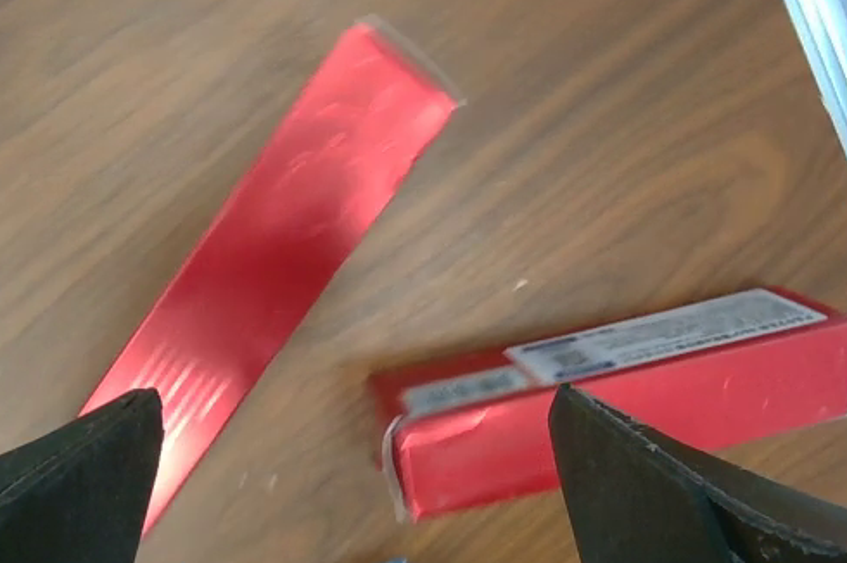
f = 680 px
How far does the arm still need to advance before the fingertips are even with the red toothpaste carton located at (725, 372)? 0.065 m
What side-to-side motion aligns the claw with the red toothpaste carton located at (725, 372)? right: 0.136 m
